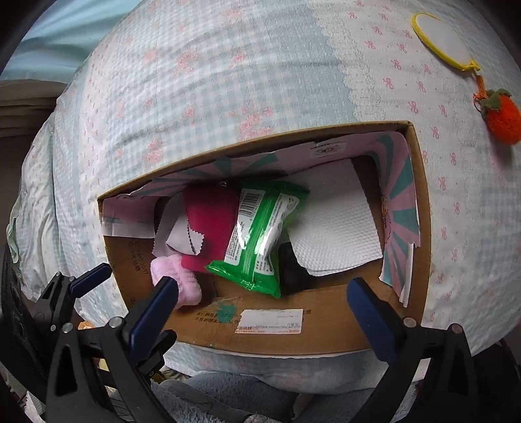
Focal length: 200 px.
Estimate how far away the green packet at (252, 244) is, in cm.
19.3
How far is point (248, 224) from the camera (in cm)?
18.3
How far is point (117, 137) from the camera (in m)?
0.277
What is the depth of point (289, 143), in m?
0.119
